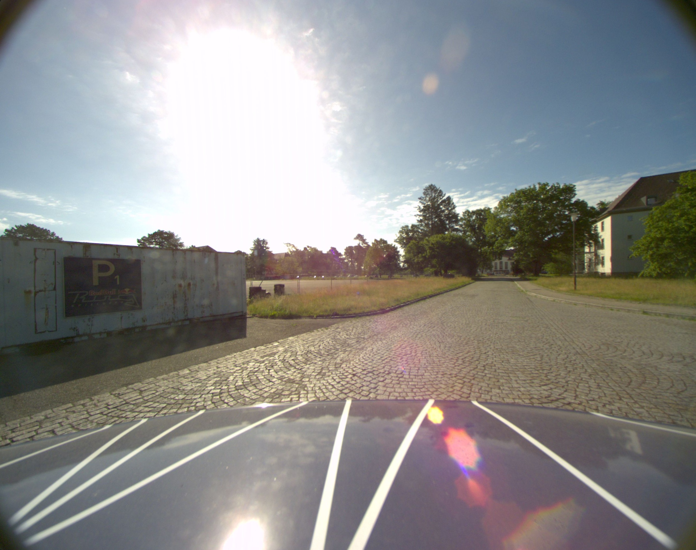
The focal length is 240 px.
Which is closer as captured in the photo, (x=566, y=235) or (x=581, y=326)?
(x=581, y=326)

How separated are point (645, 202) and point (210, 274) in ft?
223

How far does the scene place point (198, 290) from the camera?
28.3 feet

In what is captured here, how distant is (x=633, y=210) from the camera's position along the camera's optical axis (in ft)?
142

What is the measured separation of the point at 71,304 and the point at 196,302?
9.63 ft

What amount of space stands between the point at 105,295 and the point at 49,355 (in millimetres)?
1778

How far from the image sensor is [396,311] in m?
11.3

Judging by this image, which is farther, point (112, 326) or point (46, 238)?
point (46, 238)

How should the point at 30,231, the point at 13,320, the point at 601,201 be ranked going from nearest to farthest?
the point at 13,320 → the point at 30,231 → the point at 601,201

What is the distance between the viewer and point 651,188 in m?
45.0

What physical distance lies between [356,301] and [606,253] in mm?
60419

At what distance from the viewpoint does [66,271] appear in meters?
6.03

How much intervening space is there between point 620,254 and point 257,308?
62871 millimetres

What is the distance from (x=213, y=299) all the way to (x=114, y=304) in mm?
2735

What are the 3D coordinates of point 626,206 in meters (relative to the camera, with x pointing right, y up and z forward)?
(49.81, 12.73, 43.95)

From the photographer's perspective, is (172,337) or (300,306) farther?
(300,306)

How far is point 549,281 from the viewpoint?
87.6ft

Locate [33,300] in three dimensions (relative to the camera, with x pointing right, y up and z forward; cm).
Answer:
(-727, -51, 562)

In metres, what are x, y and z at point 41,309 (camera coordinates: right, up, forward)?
(-7.21, -0.75, 5.73)

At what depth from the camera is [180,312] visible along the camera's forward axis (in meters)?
8.12

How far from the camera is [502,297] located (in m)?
15.7

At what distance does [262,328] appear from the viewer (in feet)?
26.9

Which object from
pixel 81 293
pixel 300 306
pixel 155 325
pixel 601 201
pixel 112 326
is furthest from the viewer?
pixel 601 201
